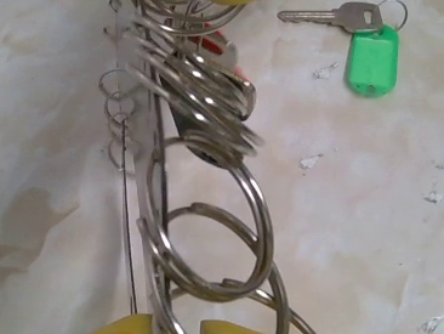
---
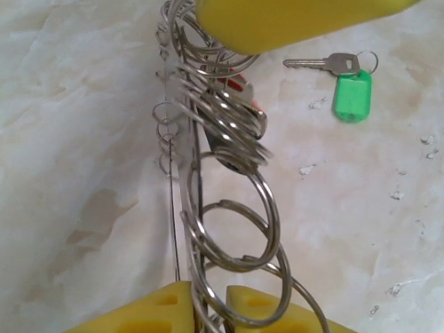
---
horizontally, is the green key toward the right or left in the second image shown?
Right
